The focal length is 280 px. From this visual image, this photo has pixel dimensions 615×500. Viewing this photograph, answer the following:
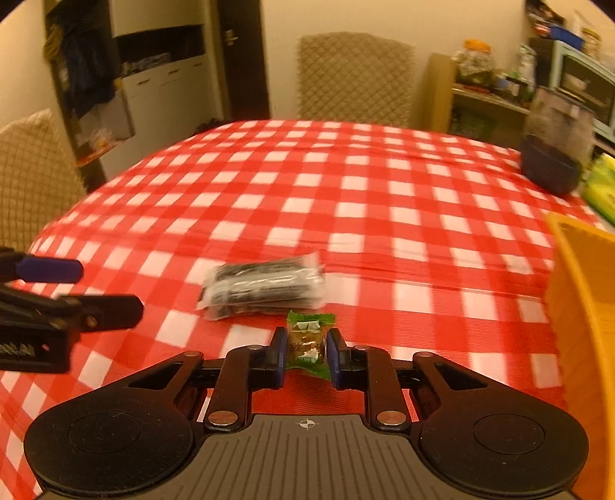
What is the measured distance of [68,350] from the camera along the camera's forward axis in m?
0.082

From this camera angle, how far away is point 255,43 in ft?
7.248

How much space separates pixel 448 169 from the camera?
0.345 metres

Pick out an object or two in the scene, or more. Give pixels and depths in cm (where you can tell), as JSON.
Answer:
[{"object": "counter", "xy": [346, 199], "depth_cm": 29.4}, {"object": "small green-wrapped candy", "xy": [307, 342], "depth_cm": 13.2}, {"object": "orange basket", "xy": [576, 292]}, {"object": "dark jar", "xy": [554, 154]}, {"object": "quilted chair", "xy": [353, 77], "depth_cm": 87.3}]

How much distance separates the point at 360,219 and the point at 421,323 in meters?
0.122

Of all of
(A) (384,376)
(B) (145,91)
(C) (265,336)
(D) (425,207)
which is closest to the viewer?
(A) (384,376)

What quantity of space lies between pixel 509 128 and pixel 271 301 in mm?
1372

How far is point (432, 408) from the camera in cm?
6.4

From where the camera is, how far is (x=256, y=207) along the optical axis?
0.289 meters

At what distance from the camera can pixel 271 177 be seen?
33.7 centimetres

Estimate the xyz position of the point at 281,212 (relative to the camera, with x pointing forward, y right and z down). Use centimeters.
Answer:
(27.9, -2.4, -5.2)

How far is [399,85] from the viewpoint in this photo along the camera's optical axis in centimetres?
85.2

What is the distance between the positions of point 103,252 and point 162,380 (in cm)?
25.0

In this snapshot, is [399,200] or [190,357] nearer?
[190,357]

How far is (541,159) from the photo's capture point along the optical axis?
30.4 cm

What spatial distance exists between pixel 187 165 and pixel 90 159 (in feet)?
6.110

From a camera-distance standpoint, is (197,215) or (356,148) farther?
(356,148)

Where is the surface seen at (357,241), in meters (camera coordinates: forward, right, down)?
(0.243, 0.044, -0.021)
